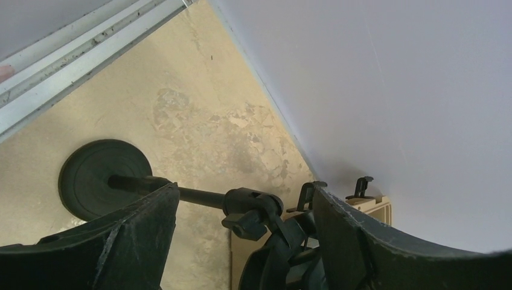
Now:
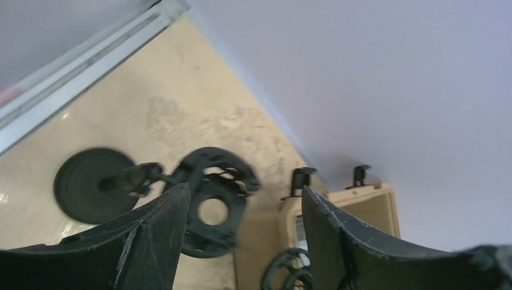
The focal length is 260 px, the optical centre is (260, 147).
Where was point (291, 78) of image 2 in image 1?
[310, 81]
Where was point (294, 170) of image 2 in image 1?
[304, 184]
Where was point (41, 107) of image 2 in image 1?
[36, 92]
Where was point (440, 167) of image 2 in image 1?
[443, 189]
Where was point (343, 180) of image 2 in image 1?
[343, 187]
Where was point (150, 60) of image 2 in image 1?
[163, 45]
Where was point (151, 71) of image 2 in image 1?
[163, 58]
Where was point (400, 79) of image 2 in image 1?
[425, 100]
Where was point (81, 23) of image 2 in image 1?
out of view
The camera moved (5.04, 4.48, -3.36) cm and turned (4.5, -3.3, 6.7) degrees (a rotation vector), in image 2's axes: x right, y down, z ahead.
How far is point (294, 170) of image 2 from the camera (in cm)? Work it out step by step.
In image 1: (304, 184)
Lens distortion: small
Corrected for the turn = (304, 184) rotated by (-4.5, 3.3, -6.7) degrees = (326, 199)
Parallax in x = 326 - 294 = 32 px
Pixels from centre = 326 - 260 = 66 px
Depth = (focal length * move right - pixels from centre * move ahead) / parallax = (260 * 5.04 - 66 * (-3.36)) / 32 = (1310.4 - (-221.76)) / 32 = 1532.16 / 32 = 47.9 cm
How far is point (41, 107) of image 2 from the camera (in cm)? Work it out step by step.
In image 1: (36, 92)
Lens distortion: small
Corrected for the turn = (36, 92) rotated by (-4.5, 3.3, -6.7) degrees = (59, 139)
Parallax in y = 139 - 107 = 32 px
Pixels from centre = 139 - 147 = -8 px
Depth = (focal length * move down - pixels from centre * move ahead) / parallax = (260 * 4.48 - (-8) * (-3.36)) / 32 = (1164.8 - 26.88) / 32 = 1137.92 / 32 = 35.6 cm
